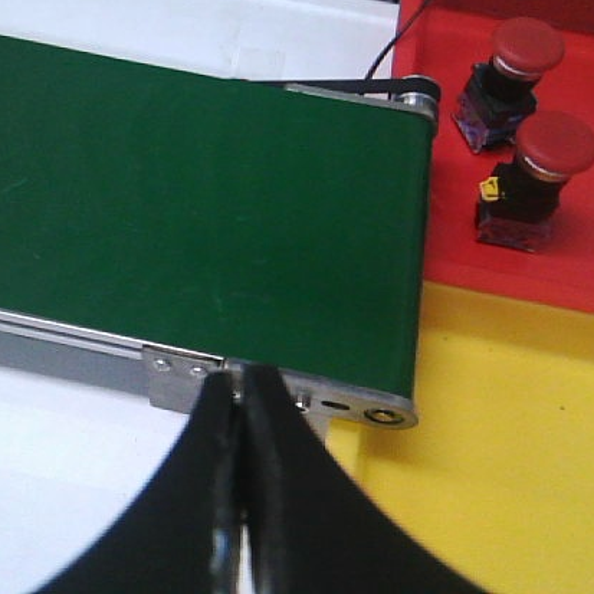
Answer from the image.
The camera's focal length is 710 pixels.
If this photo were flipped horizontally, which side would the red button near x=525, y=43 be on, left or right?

left

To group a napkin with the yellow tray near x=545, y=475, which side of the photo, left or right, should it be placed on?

right

